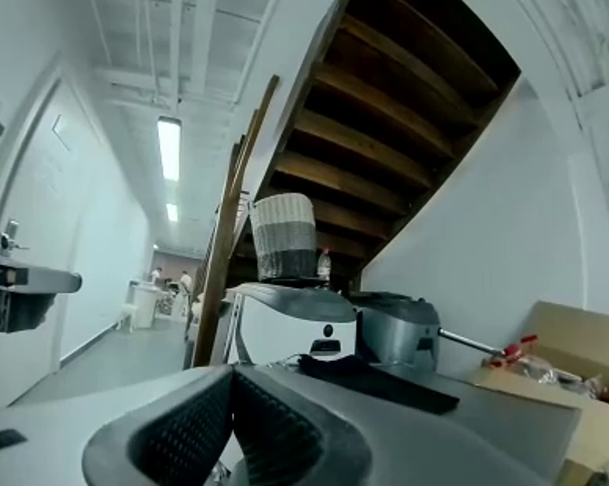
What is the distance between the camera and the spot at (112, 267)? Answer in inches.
89.0 in
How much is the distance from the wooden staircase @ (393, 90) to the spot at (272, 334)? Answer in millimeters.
1485 mm
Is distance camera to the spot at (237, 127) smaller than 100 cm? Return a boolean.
false
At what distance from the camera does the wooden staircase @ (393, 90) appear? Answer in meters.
1.304 m
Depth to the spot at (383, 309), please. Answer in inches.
54.5 in
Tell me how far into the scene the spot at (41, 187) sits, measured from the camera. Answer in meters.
0.808 m
